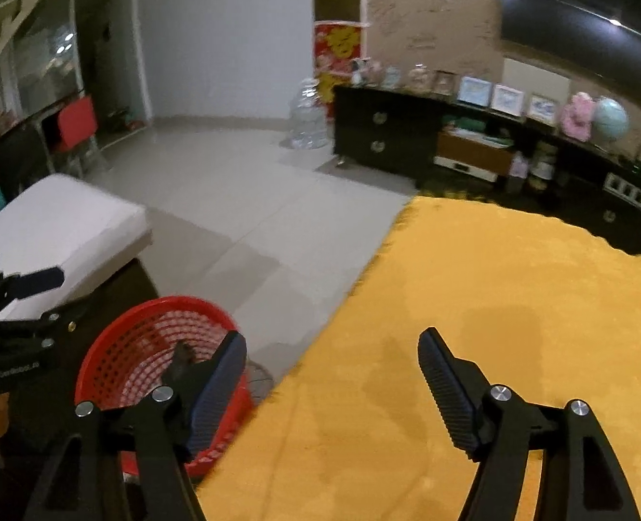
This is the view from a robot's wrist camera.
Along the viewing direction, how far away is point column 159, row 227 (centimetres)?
roughly 118.7 cm
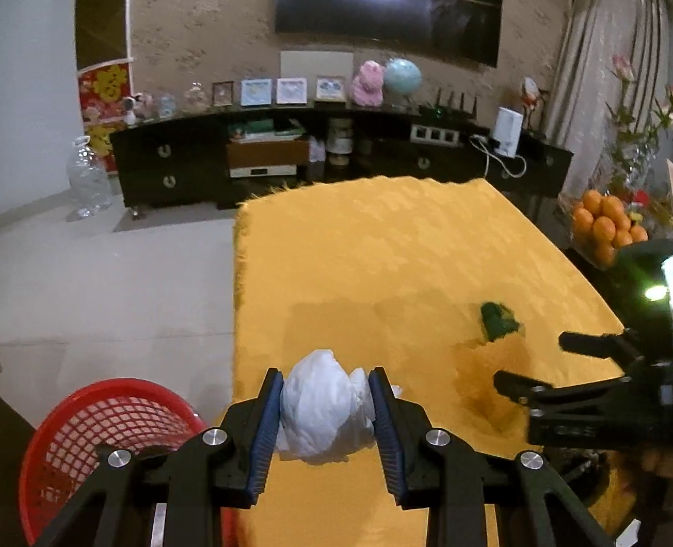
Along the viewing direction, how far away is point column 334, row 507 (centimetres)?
roughly 17.5 cm
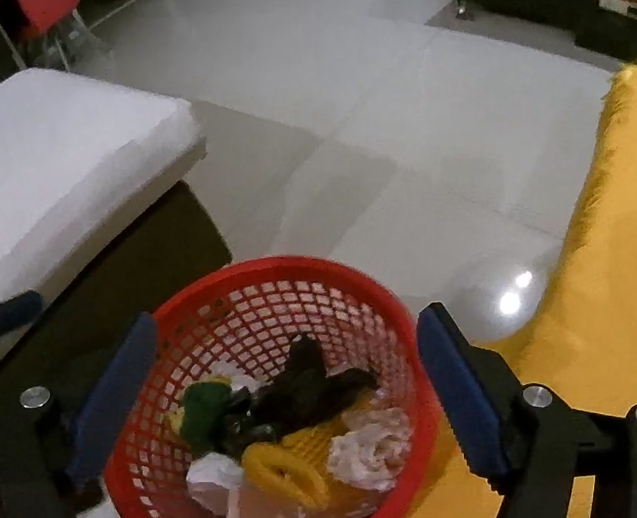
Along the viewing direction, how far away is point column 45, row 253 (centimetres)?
roughly 37.2 cm
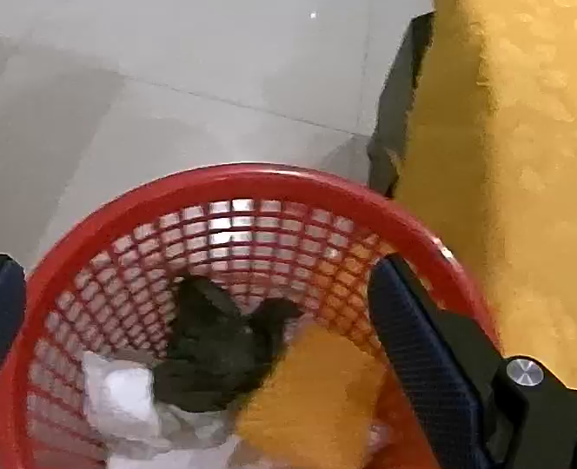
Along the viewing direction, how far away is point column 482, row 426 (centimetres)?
roughly 7.4 cm
